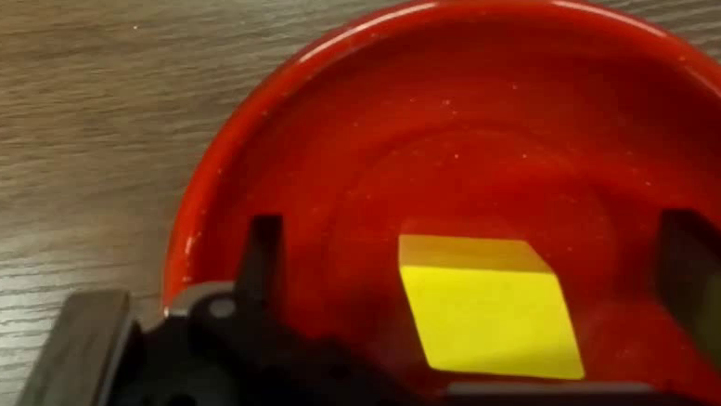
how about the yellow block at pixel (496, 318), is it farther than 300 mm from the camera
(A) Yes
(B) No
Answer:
B
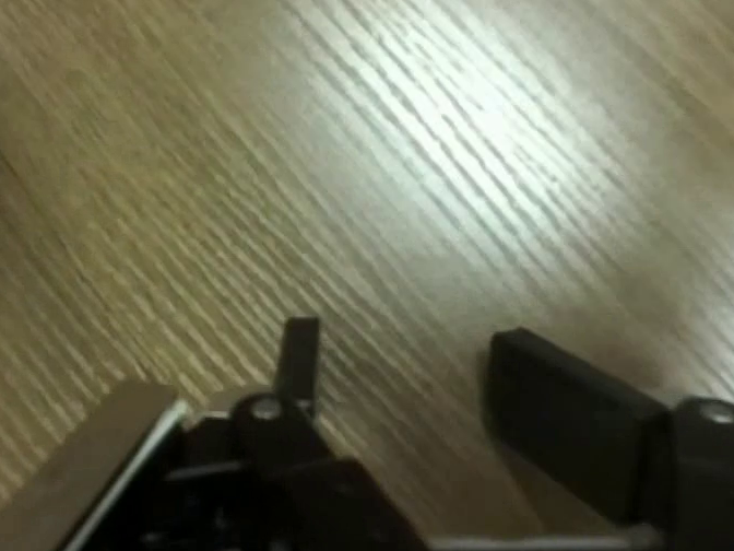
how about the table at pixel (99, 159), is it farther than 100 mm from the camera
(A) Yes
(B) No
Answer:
A
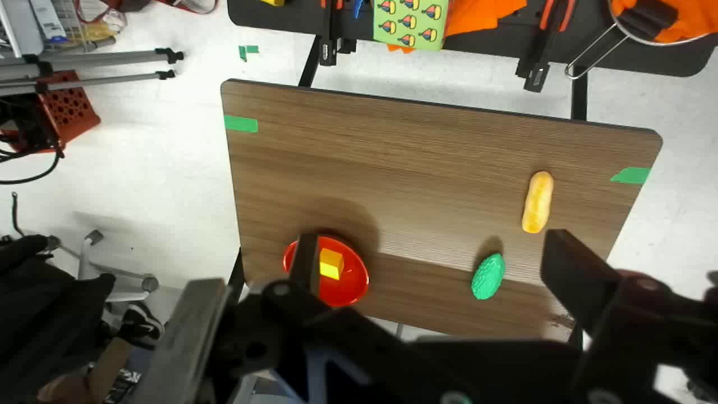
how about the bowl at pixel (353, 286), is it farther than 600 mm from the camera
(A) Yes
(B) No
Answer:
A
